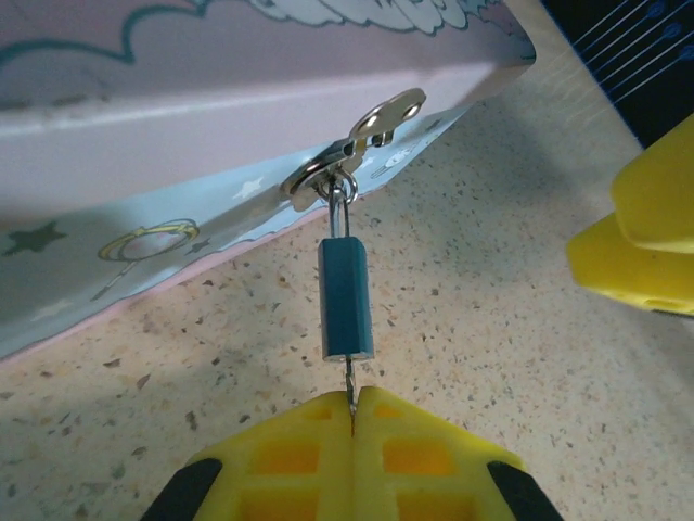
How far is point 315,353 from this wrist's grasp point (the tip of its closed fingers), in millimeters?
36

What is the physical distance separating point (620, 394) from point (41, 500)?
0.254 meters

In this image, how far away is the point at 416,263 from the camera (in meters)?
0.174

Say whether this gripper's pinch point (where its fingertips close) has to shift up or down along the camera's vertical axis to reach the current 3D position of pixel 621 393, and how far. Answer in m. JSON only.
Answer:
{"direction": "down", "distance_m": 0.037}

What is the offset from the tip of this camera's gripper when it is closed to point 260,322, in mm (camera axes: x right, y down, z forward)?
(-25, -17, 28)

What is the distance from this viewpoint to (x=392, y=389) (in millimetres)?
138

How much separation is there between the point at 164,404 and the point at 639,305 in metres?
0.147

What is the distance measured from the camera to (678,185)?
90 mm

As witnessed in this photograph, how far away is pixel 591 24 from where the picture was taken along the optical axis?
666 millimetres

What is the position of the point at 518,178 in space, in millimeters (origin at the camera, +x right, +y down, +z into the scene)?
(115, -54, 277)

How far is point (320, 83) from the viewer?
0.063 meters

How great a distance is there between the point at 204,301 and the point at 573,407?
0.567 feet

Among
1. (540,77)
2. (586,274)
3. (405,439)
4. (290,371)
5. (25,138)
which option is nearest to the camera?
(25,138)

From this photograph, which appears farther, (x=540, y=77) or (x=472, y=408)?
(x=540, y=77)

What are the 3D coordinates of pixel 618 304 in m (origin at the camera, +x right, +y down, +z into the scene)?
(0.183, 0.029, 0.280)

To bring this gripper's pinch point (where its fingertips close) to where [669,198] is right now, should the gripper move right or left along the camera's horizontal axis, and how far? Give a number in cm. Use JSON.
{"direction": "right", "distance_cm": 6.9}

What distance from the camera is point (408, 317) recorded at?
0.157 m

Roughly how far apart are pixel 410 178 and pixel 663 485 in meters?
0.195

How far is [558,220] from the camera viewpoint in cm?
28.5

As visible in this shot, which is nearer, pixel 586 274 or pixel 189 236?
pixel 189 236

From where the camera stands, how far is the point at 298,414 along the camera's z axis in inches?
3.11

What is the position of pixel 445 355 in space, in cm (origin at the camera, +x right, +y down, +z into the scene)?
(3.8, 3.6, 15.9)

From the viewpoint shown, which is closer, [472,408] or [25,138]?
[25,138]

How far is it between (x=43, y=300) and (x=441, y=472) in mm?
74

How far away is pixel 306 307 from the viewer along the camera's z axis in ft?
0.433

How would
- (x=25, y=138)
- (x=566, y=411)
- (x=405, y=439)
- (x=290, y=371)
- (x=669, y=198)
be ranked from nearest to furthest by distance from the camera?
1. (x=25, y=138)
2. (x=405, y=439)
3. (x=669, y=198)
4. (x=290, y=371)
5. (x=566, y=411)

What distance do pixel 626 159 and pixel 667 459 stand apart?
0.376 meters
